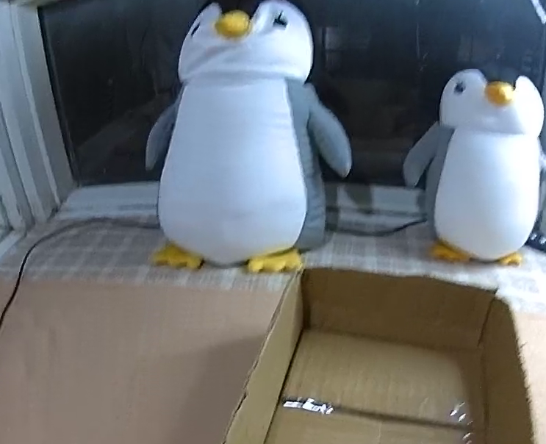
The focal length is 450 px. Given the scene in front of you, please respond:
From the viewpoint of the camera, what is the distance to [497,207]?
1.384 feet

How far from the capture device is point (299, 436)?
0.927 ft

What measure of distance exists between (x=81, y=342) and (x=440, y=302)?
320 mm

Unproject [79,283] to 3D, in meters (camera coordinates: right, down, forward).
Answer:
(-0.216, 0.059, 0.469)

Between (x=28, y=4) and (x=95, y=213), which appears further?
(x=95, y=213)

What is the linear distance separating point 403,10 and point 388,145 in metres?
0.174

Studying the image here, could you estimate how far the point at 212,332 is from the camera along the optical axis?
0.386m

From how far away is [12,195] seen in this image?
1.888 ft

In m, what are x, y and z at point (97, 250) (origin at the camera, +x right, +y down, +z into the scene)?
(-0.218, 0.027, 0.533)

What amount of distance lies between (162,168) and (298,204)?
0.159 meters

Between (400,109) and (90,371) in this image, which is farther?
(400,109)

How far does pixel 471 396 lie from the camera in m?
0.297

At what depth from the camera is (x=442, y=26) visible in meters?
0.466

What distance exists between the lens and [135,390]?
332 millimetres

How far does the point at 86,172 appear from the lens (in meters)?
0.648

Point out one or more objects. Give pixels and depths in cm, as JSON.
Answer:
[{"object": "empty cardboard box", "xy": [502, 349], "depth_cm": 28.8}]

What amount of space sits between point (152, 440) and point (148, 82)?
0.444 m
